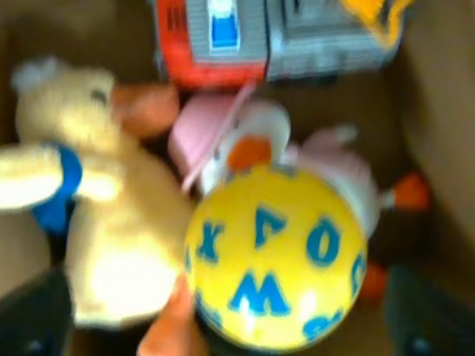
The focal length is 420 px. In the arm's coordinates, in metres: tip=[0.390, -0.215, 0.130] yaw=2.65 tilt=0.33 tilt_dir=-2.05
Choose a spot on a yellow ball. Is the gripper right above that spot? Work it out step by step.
Yellow ball: pixel (277, 247)
Spot straight below the gripper: (228, 226)
Offset right in the picture ~ 0.016 m
Offset up in the picture ~ -0.004 m
Picture right, in the arm's axes = (cos(yaw), sin(yaw)) = (cos(2.65), sin(2.65)) = (-0.882, 0.472)
Picture up, in the arm's axes = (-sin(yaw), cos(yaw)) = (-0.472, -0.882)
Move = offset right * picture right + offset up * picture up = 0.016 * (-0.882, 0.472) + (-0.004) * (-0.472, -0.882) = (-0.012, 0.011) m
Goal = tip + move = (0.390, -0.215) + (-0.012, 0.011) = (0.378, -0.204) m
Distance to move = sqrt((-0.012)**2 + 0.011**2) = 0.016 m
Lined up (within 0.02 m)? 0.016 < 0.02, so yes
